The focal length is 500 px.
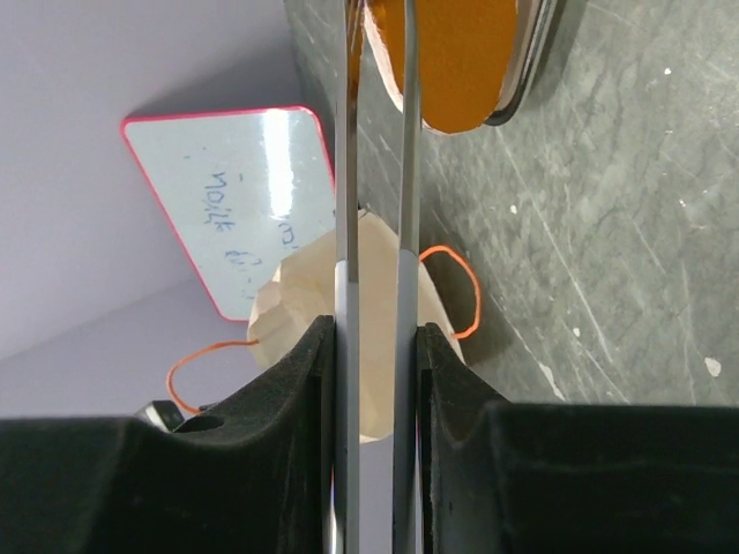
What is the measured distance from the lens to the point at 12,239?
0.796 metres

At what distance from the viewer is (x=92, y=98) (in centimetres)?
67.3

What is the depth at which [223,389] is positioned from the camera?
3.159 feet

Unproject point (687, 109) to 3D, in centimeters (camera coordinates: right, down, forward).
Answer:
(12.6, -6.7, 18.8)

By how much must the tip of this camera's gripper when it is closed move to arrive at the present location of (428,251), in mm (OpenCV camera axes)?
(60, -46, 391)

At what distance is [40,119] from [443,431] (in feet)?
2.515

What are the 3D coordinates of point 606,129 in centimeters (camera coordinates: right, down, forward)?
(11.5, -7.1, 23.3)

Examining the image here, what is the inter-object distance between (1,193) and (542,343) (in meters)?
0.749

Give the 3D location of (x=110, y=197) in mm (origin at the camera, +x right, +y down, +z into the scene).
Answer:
(-408, -125, 817)

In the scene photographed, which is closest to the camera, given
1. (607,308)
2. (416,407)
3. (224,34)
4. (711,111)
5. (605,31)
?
(416,407)

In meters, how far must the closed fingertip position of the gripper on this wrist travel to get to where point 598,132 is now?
0.167

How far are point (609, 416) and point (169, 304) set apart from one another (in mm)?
1103

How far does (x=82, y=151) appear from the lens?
0.730 metres

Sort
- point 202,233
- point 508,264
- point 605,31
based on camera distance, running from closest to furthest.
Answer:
1. point 605,31
2. point 508,264
3. point 202,233

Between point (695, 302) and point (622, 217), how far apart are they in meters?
0.054

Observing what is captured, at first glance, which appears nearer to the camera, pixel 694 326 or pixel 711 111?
pixel 711 111

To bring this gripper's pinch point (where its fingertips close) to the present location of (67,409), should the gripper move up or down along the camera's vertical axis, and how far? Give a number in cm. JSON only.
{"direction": "down", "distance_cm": 22.5}

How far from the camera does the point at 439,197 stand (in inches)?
18.13

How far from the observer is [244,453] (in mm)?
56

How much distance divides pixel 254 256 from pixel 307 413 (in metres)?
0.791

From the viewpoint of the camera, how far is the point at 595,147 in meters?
0.245

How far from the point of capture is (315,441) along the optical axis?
9.5 cm

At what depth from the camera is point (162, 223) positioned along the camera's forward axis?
911mm

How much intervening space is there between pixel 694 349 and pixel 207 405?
86.1 centimetres

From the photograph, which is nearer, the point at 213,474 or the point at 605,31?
the point at 213,474

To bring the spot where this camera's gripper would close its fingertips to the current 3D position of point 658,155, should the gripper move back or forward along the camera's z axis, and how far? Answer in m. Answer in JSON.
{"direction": "forward", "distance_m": 0.062}

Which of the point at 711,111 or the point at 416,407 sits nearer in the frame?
the point at 416,407
